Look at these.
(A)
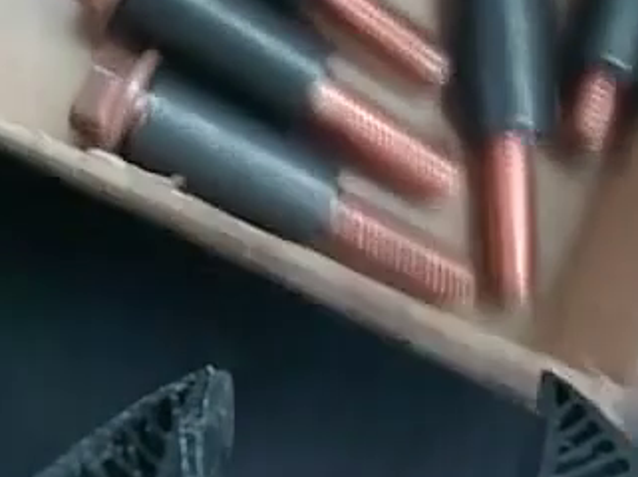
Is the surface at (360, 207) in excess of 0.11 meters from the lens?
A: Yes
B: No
A
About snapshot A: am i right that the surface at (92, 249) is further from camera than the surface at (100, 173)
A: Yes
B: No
A
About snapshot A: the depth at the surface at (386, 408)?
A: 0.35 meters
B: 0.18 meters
B
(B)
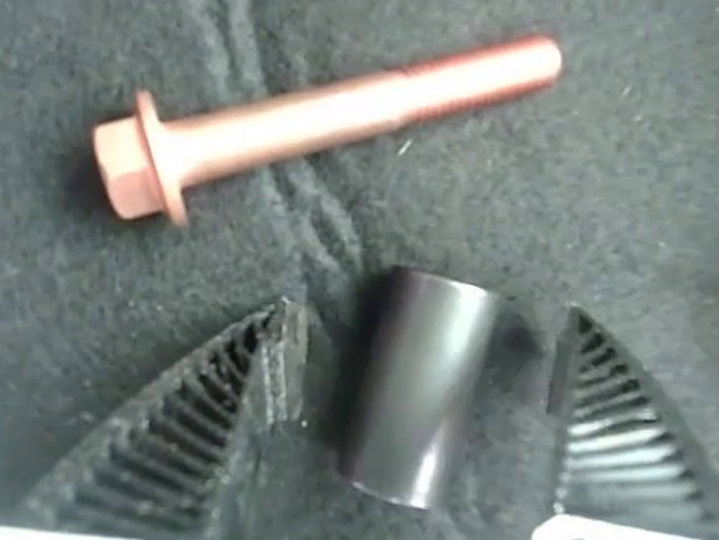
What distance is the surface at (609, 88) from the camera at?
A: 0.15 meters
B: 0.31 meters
A
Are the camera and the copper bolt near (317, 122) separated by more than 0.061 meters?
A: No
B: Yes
B
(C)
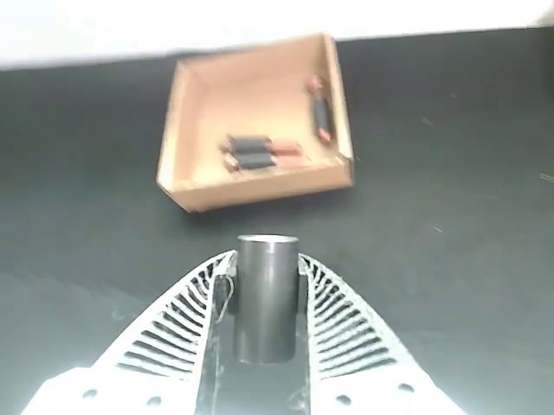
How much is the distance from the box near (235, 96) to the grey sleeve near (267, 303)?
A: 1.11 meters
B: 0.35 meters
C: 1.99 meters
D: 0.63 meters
B
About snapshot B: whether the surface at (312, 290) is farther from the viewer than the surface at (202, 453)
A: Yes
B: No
A
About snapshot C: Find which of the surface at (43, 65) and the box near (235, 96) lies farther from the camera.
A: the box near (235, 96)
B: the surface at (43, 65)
B
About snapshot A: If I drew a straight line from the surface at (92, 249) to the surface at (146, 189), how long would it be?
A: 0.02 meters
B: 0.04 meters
B
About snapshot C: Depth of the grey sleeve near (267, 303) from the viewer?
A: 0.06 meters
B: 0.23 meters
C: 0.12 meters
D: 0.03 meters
C
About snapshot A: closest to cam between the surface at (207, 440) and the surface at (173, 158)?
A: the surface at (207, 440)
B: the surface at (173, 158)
A
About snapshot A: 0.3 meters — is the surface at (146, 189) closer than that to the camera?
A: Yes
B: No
A
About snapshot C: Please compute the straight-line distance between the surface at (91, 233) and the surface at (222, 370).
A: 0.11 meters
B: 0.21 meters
B
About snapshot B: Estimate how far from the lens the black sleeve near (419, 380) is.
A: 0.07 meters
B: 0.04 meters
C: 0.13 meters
C
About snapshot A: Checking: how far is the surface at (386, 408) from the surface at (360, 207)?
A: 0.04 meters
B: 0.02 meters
A
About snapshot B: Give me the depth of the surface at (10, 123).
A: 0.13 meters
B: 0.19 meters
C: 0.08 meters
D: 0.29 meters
A
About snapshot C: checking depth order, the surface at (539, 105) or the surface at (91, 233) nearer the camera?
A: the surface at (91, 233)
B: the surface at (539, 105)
B
